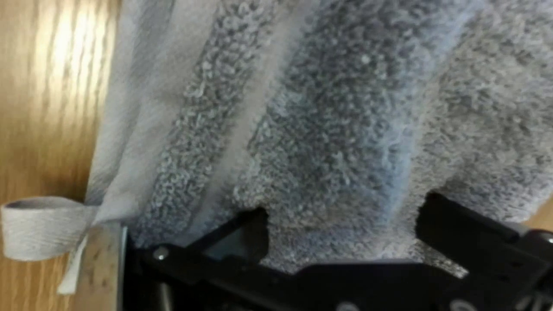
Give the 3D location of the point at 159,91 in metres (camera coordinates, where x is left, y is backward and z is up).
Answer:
(0.041, -0.110, 0.022)

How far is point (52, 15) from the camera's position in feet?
0.318

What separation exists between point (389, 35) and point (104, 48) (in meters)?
0.094

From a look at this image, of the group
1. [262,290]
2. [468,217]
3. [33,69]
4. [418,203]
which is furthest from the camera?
[418,203]

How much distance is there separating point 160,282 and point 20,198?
7.2 cm

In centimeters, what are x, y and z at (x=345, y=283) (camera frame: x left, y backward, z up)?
(-1.8, -8.4, -3.4)

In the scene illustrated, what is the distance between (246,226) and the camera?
11.8 cm

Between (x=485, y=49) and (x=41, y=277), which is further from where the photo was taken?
(x=41, y=277)

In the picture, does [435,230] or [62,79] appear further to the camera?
[435,230]

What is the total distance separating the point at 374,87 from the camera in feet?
0.367

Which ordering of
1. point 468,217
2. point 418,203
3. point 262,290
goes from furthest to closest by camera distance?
point 418,203
point 468,217
point 262,290

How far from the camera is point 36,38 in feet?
0.323

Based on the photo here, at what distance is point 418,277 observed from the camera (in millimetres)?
90

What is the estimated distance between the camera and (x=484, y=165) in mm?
135

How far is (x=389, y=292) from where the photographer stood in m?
0.085

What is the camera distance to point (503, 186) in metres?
0.137

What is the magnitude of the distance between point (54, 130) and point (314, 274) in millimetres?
101

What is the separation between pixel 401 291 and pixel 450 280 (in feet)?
0.041

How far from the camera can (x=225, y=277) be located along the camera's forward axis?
89 millimetres

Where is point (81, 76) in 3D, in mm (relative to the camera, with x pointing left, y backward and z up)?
(65, -105, 27)

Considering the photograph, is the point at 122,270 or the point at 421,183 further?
the point at 421,183

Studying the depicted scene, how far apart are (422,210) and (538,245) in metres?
0.047

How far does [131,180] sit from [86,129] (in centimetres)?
2.4
